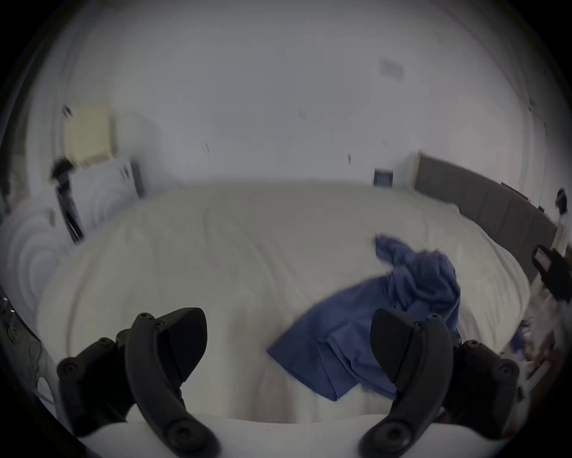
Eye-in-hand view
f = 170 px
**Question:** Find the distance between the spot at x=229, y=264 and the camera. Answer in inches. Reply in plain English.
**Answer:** Relative to the camera, the spot at x=229, y=264 sits at a depth of 14.5in.

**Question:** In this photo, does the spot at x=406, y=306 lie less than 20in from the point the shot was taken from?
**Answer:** yes

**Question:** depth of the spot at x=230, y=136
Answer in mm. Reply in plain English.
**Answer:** From the viewpoint of this photo, the spot at x=230, y=136 is 937mm away.

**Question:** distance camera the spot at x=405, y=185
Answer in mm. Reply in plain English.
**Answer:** The estimated depth of the spot at x=405, y=185 from the camera is 1134mm.

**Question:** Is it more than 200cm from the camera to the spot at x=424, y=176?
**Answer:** no

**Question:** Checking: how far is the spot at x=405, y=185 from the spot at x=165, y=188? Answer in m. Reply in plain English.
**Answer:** The segment joining the spot at x=405, y=185 and the spot at x=165, y=188 has a length of 1.885m.

